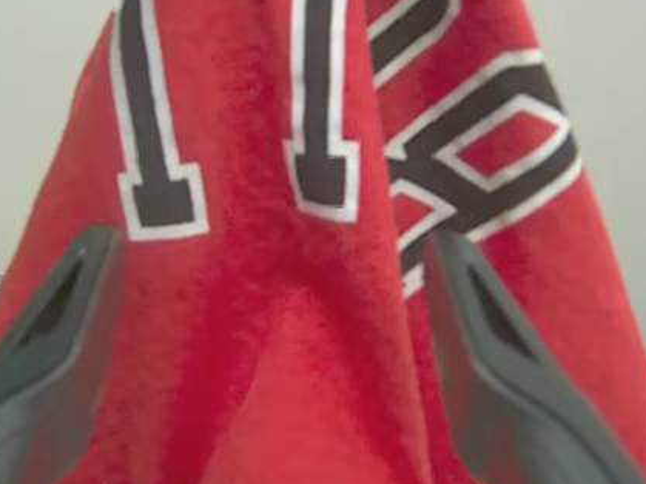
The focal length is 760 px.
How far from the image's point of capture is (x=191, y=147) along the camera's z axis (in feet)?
0.385

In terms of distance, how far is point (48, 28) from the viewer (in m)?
0.706

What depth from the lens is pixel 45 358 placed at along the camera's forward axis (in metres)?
0.079

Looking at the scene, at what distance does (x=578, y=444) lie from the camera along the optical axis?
7.7cm

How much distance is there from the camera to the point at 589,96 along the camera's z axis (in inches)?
23.84

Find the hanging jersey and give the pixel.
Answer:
(285,344)

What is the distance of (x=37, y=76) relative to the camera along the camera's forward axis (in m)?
0.738

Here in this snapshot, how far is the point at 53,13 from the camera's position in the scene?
2.283 feet
